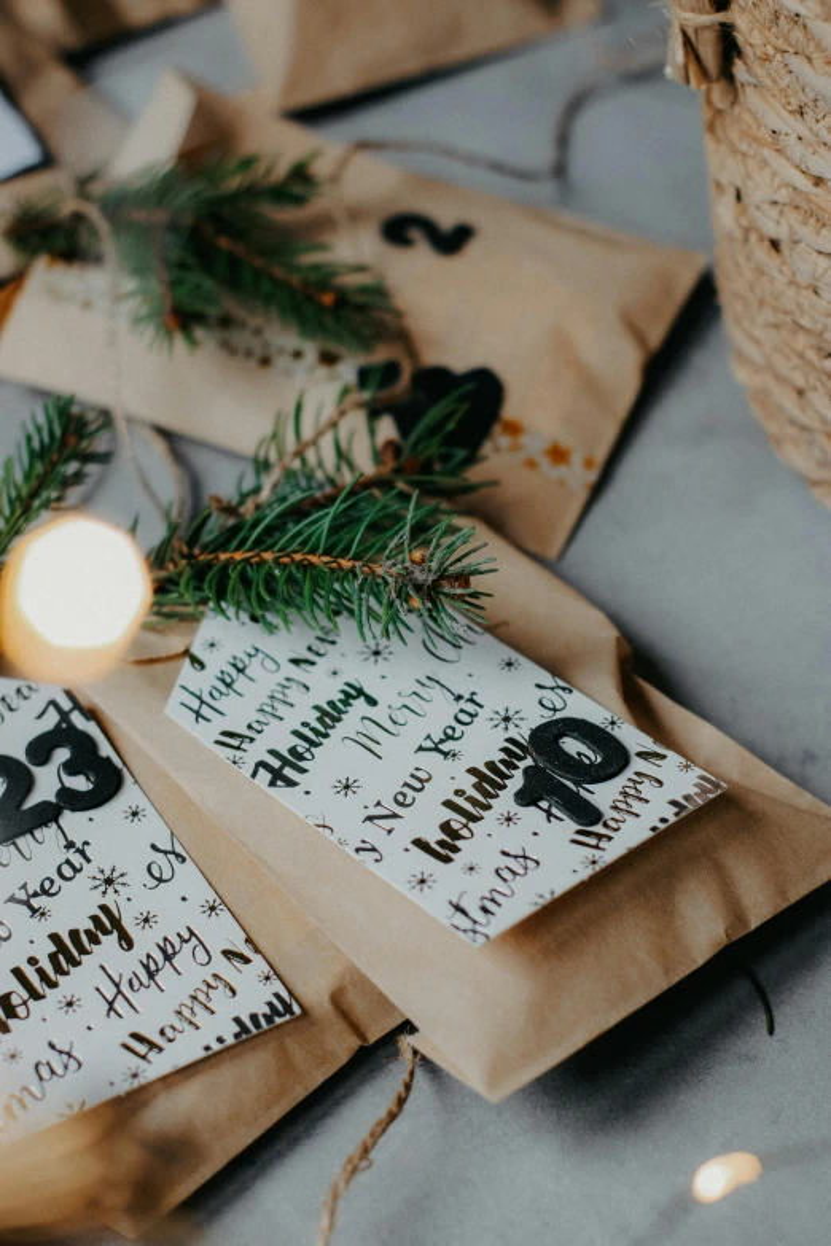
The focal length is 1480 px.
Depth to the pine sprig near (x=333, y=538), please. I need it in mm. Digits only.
295
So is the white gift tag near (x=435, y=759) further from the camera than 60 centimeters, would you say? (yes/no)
No.
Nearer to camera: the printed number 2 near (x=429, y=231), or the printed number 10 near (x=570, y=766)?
printed number 10
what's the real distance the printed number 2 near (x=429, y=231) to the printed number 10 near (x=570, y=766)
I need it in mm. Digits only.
184
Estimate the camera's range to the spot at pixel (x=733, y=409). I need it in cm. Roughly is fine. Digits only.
37
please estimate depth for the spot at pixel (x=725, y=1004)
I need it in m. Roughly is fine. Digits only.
0.28
